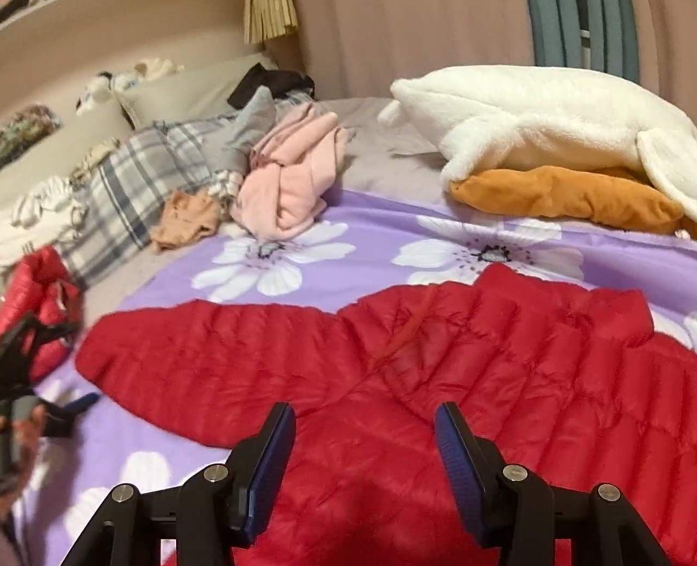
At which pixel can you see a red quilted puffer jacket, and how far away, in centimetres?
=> x=477, y=365, 22 cm
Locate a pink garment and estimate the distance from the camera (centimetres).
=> x=288, y=187, 54 cm
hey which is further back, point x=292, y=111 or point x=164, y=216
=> point x=164, y=216
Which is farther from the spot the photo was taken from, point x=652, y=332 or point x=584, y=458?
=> point x=652, y=332
